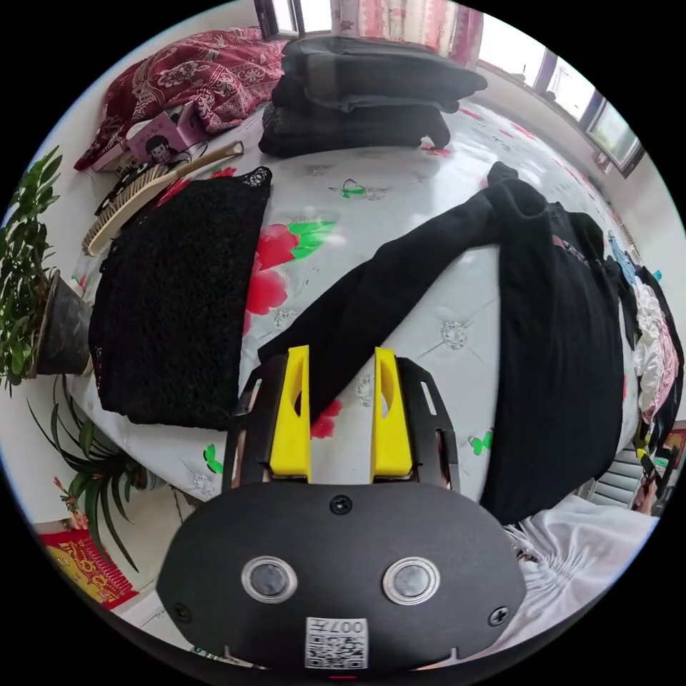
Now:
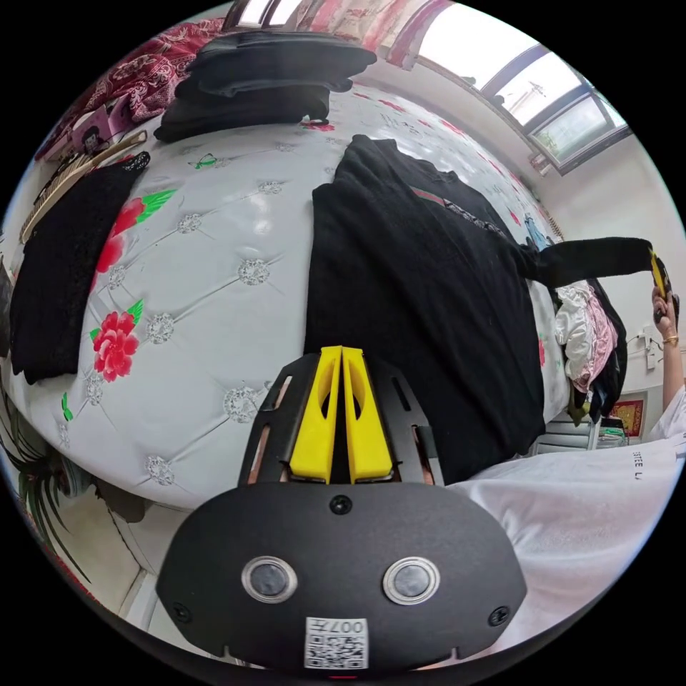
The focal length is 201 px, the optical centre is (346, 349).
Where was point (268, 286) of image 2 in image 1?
[467, 350]
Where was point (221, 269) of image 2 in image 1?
[424, 328]
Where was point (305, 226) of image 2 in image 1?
[483, 283]
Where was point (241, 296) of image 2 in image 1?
[447, 359]
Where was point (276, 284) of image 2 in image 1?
[473, 346]
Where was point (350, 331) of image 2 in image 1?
[523, 389]
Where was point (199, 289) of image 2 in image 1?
[406, 349]
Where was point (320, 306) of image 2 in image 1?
[506, 369]
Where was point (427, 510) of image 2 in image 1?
on the gripper
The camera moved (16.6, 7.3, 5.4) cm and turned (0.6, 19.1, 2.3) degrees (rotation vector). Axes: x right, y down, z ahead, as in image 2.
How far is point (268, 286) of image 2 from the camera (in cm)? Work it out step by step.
Match in image 1: (467, 350)
Lens distortion: too large to triangulate
Depth ≈ 22.3 cm
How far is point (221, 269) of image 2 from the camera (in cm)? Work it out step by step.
Match in image 1: (424, 328)
Lens distortion: too large to triangulate
Depth ≈ 20.8 cm
